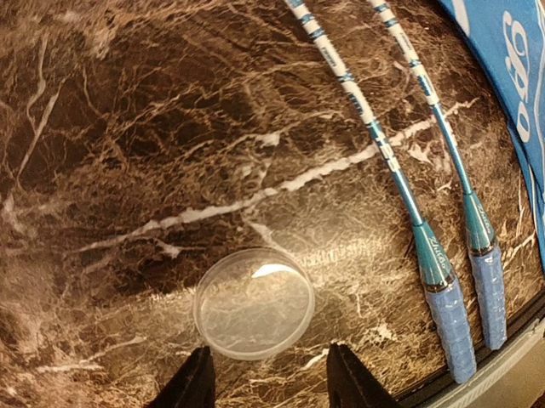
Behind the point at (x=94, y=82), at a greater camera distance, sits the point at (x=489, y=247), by 5.3 centimetres.
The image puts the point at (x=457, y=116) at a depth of 16.9 centimetres.
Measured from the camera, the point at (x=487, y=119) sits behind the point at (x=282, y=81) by 4.6 centimetres.
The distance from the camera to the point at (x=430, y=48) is 15.5 centimetres.
